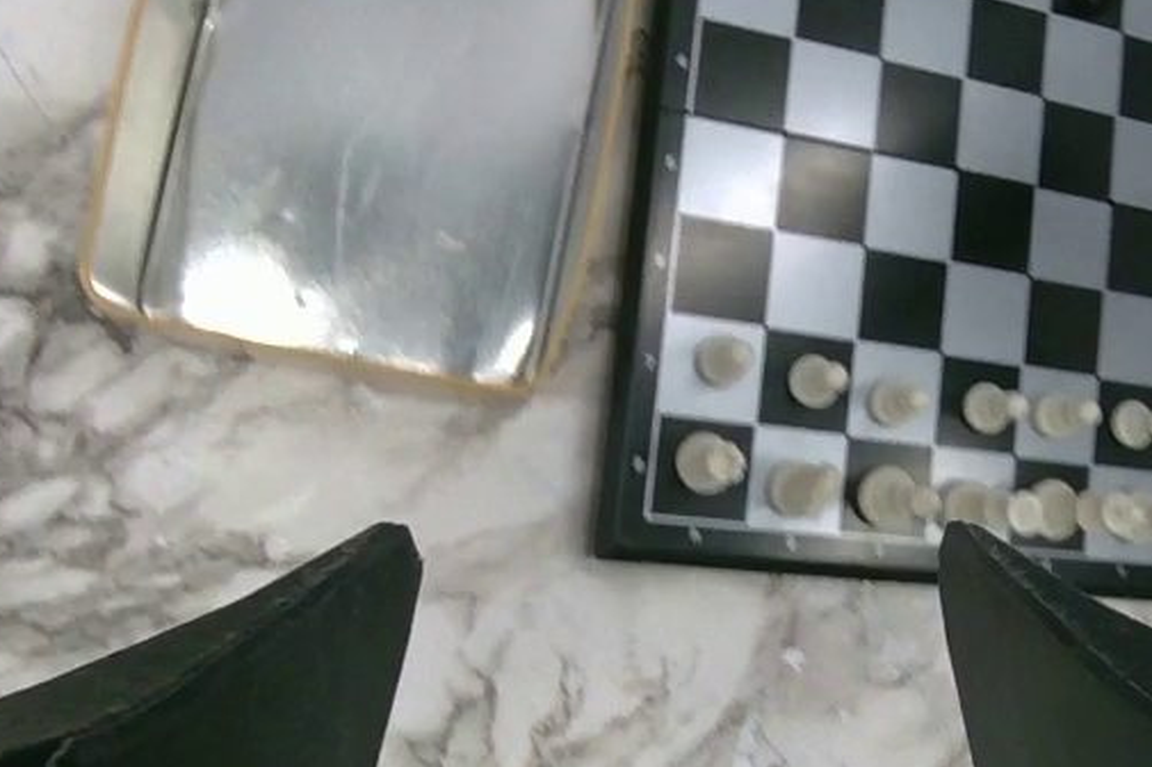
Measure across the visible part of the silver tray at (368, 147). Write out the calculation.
True size ≈ 15.0 cm
Edges: (121, 65), (629, 134)
Size in pixels = √((629 − 121)² + (134 − 65)²) = 513 px
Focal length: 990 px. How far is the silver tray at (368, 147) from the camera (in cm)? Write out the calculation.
Distance from the camera = focal length × true size ÷ size in pixels = 990 × 15.0 ÷ 513 = 28.9 cm
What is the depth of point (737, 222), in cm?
31.7
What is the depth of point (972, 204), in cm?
34.1
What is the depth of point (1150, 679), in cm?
8.7
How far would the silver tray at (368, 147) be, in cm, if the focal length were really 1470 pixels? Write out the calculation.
Distance from the camera = focal length × true size ÷ size in pixels = 1470 × 15.0 ÷ 513 = 43.0 cm
